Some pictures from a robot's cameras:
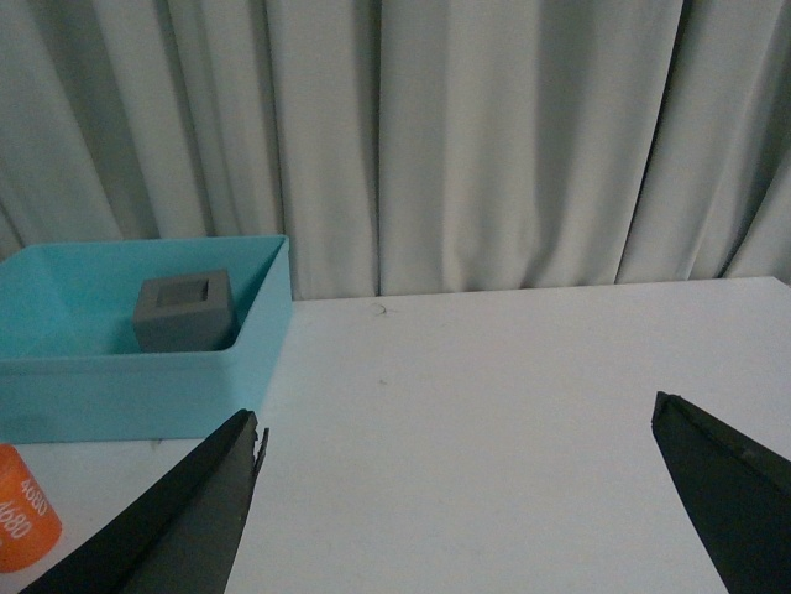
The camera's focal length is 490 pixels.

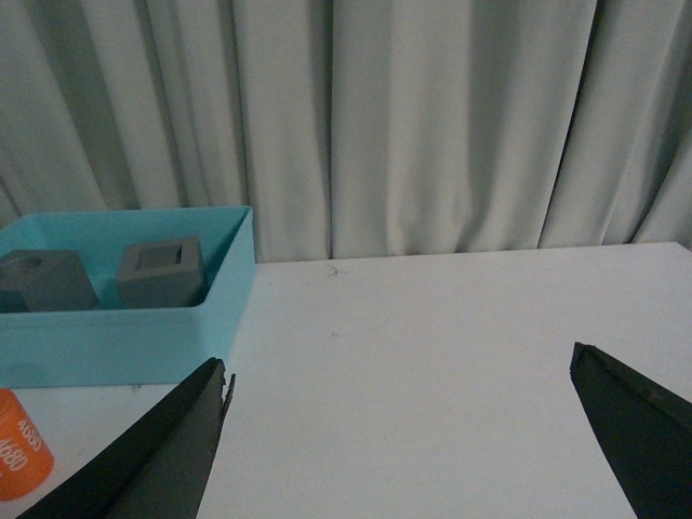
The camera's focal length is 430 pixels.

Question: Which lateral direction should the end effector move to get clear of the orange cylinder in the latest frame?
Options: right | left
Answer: right

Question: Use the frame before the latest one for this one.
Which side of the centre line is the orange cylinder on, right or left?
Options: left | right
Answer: left

